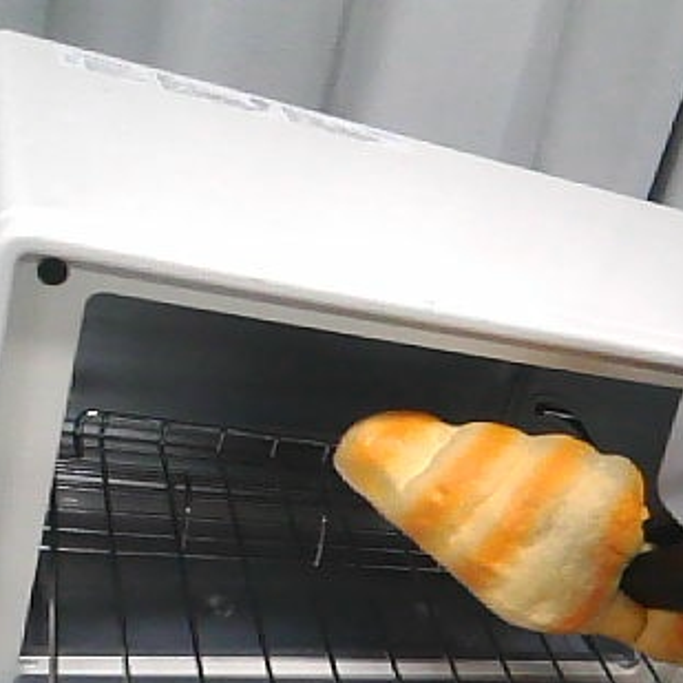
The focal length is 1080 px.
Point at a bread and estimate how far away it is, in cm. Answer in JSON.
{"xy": [529, 518], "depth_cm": 35.0}
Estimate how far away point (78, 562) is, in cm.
43.2
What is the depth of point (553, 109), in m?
0.643
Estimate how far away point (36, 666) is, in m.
0.372
